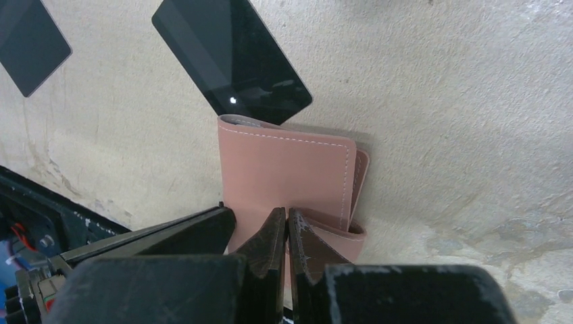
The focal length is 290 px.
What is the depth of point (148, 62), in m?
0.169
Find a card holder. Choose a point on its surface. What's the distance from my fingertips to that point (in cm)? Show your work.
Where the fingertips would meet: at (288, 218), depth ≈ 14.8 cm
Card holder: at (287, 168), depth ≈ 14.7 cm
Forward = object depth - fingertip depth = 14.7 - 14.8 = -0.1 cm
Right of the fingertips ≈ 0.0 cm
Down from the fingertips ≈ -2.5 cm
Straight-line distance = sqrt(forward^2 + right^2 + down^2) = sqrt((-0.1)^2 + 0.0^2 + (-2.5)^2) = 2.5 cm
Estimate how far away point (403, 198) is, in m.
0.144
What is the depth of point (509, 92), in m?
0.109
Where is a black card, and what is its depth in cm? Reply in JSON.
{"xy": [213, 32], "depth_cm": 14.5}
